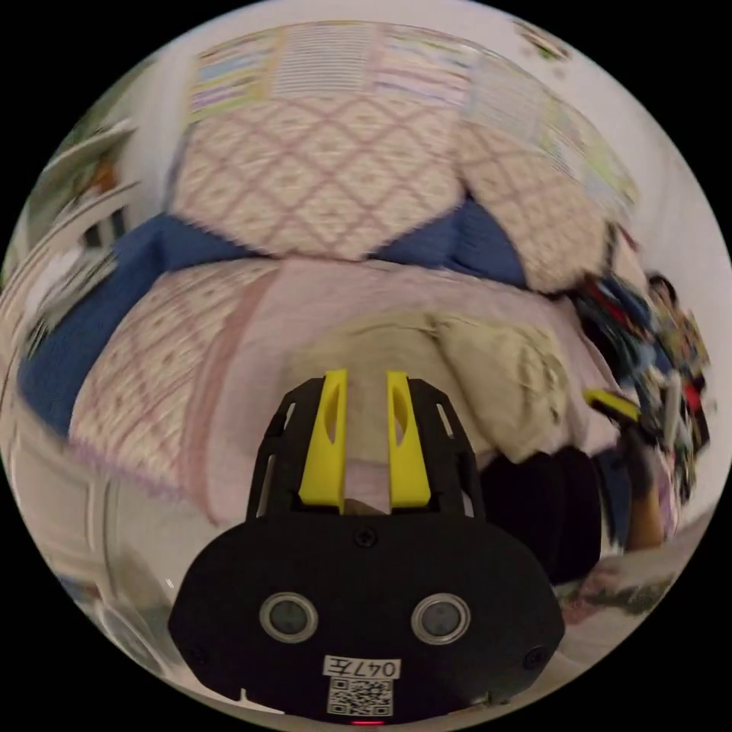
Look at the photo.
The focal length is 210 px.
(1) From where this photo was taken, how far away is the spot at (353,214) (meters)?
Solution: It's roughly 0.696 meters from the lens.
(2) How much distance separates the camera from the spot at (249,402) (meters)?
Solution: The camera is 0.416 meters from the spot at (249,402).
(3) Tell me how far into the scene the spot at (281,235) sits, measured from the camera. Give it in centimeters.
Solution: Somewhere near 70.2 centimeters.
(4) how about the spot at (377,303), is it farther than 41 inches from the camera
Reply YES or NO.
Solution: NO
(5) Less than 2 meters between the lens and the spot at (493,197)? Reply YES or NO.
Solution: YES
